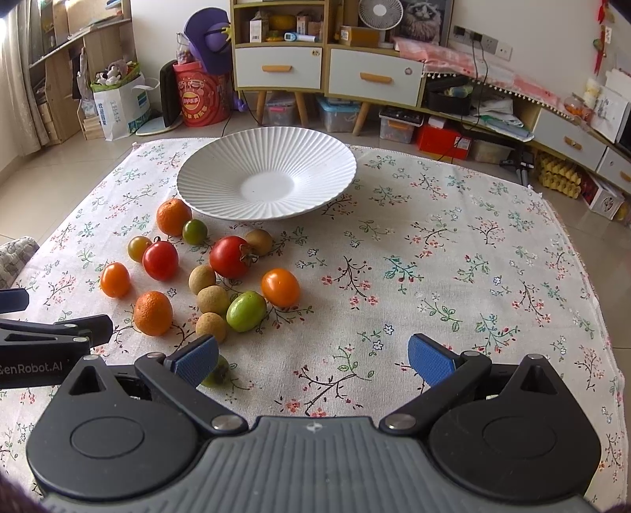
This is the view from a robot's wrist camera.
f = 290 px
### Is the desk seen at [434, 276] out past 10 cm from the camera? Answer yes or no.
Yes.

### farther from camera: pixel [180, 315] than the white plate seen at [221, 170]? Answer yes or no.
No.

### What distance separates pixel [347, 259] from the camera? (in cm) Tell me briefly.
I'd say 28.2 cm.

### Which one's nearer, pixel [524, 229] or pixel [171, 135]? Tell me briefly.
That would be pixel [524, 229].

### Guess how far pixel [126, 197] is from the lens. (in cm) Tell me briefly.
Roughly 34.8 cm.

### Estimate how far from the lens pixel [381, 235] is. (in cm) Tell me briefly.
Depth: 30.6 cm.

